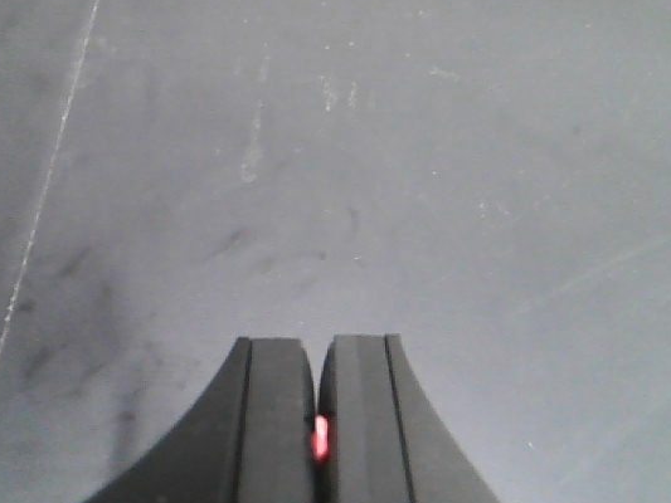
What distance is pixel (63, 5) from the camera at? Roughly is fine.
22 cm.
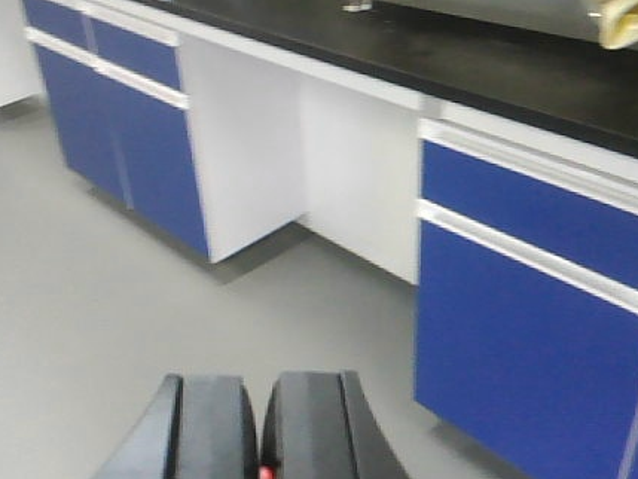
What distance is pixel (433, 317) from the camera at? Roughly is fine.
125 cm.
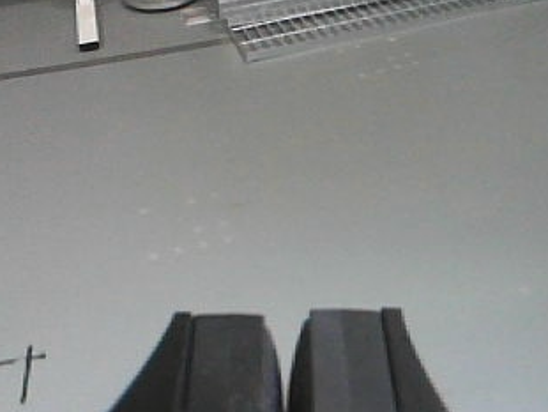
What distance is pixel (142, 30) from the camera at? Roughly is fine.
255 cm.
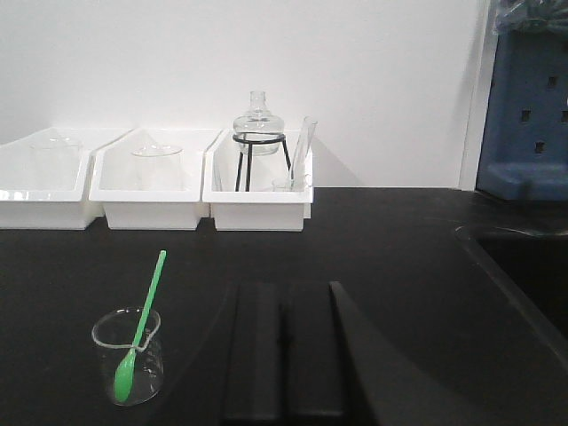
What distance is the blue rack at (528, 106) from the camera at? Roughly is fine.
75 cm.
